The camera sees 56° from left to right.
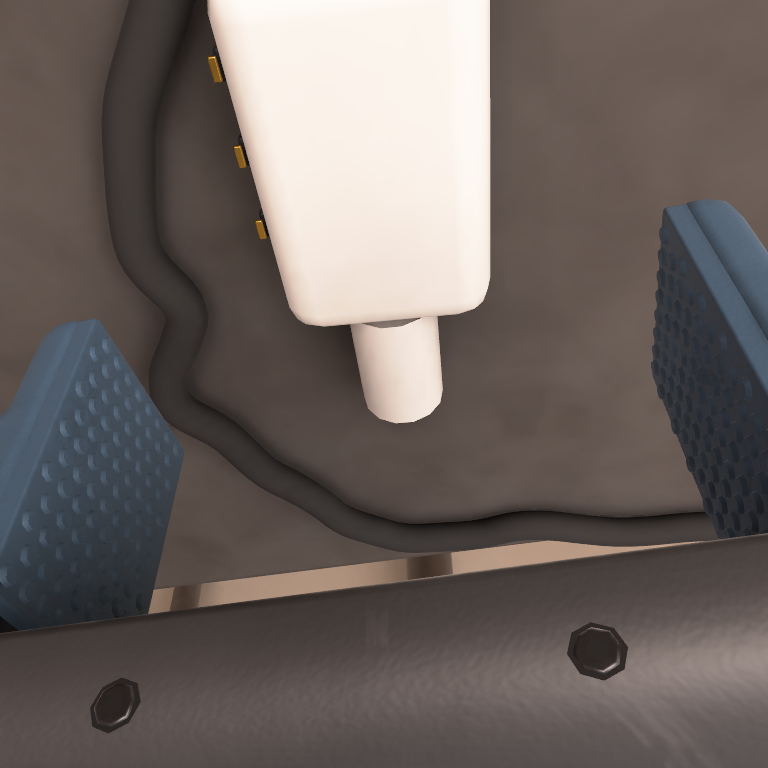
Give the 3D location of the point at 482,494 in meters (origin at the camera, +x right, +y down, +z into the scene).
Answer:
(0.046, 0.052, 0.337)

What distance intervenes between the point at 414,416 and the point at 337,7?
13.4cm

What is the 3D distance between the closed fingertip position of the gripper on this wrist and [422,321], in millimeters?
86

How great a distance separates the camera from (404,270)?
193 millimetres

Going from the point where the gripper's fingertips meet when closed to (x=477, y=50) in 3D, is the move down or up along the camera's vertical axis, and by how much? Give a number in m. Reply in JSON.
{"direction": "up", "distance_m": 0.064}

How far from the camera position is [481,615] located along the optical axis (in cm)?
6.4

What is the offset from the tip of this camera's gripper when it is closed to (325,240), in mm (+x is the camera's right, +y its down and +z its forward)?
(-16, -30, 54)

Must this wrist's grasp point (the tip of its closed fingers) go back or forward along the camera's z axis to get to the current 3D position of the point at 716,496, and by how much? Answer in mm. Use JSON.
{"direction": "back", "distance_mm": 22}

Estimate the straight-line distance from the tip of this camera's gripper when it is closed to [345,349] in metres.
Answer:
0.13

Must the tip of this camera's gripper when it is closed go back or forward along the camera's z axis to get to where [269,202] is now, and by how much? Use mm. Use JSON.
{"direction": "forward", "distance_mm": 48}

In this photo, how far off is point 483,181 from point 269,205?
5.4 cm

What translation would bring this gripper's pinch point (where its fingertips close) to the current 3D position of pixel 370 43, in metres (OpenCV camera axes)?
(-0.004, -0.064, 0.017)

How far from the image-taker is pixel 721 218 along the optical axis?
0.345ft

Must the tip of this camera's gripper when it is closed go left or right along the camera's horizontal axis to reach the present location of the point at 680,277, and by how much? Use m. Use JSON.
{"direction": "right", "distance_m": 0.044}

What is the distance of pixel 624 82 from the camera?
0.628 ft

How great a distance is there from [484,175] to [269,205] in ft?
0.18

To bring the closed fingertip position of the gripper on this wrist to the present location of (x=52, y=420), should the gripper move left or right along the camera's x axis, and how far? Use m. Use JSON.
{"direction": "left", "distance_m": 0.050}

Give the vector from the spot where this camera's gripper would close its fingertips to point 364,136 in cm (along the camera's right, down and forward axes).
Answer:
(-0.5, -5.0, 3.3)

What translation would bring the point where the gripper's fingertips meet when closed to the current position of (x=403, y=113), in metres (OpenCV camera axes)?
(0.004, -0.054, 0.029)

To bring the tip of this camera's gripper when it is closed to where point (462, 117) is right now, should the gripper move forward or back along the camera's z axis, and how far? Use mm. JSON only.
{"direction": "forward", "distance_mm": 31}
